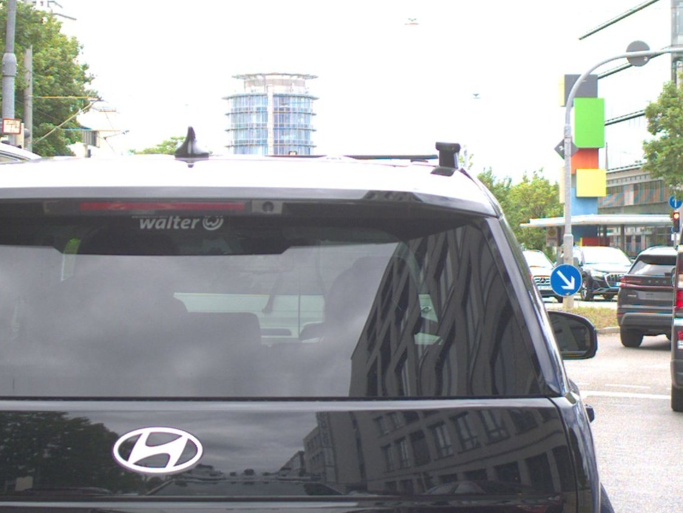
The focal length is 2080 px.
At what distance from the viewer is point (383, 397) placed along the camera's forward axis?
3.90 m

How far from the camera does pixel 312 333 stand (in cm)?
380

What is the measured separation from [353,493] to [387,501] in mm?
66

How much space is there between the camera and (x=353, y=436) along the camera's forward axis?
3829 mm

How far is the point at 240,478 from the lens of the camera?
3.77m

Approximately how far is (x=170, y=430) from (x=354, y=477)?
1.18 ft

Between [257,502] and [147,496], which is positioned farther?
[147,496]

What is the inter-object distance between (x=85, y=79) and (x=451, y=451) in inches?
3009

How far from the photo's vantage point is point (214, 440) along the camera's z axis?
381cm

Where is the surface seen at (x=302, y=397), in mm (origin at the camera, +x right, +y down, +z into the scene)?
(-75, 265, 3927)

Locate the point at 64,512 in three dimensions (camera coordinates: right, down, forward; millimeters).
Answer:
(-501, 460, 3776)

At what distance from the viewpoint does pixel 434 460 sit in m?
3.84

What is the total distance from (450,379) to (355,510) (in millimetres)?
306

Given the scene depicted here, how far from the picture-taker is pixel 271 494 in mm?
3801

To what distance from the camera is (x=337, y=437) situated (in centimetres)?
384

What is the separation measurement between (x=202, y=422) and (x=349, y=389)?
286mm

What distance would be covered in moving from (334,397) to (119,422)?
1.35 feet

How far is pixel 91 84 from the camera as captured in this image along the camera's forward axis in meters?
78.6

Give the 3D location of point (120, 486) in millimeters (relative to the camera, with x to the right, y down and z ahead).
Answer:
(-385, 398, 3627)
